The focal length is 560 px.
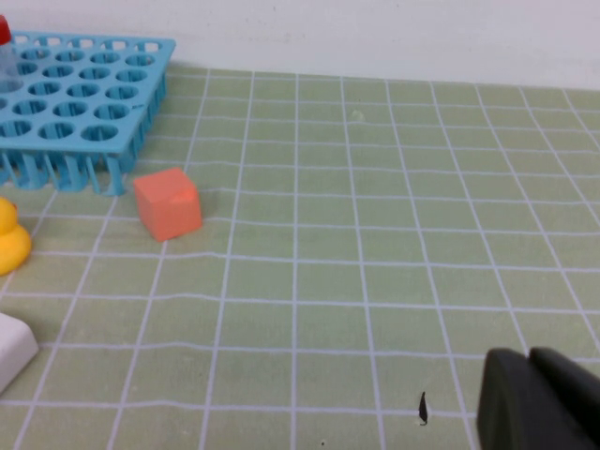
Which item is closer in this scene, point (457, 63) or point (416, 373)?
point (416, 373)

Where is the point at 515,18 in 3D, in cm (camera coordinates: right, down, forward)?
(22.0, -21.1, 56.5)

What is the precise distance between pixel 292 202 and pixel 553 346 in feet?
0.685

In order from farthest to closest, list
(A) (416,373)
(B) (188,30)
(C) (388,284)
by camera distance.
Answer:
(B) (188,30)
(C) (388,284)
(A) (416,373)

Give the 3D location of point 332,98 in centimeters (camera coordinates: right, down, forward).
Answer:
(4.0, -13.4, 57.3)

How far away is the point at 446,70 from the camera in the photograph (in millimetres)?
603

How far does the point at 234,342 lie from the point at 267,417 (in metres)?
0.054

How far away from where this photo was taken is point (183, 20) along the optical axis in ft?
1.888

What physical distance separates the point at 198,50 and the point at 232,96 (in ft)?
0.239

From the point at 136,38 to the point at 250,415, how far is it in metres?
0.386

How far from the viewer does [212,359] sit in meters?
0.335

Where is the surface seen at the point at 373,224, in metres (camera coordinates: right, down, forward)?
(0.062, -0.005, 0.433)

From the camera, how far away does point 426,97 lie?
1.916 feet

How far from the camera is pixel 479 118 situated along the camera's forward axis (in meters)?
0.557

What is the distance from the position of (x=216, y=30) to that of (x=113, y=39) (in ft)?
0.340

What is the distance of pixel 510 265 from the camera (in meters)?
0.407

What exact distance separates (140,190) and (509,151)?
1.082 feet

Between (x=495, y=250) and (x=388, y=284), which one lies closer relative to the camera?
(x=388, y=284)

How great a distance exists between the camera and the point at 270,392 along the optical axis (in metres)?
0.321

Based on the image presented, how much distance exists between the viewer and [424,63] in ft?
1.962

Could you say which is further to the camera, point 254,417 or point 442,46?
point 442,46

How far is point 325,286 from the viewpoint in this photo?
383 mm

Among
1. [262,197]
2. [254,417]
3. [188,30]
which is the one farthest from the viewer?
[188,30]
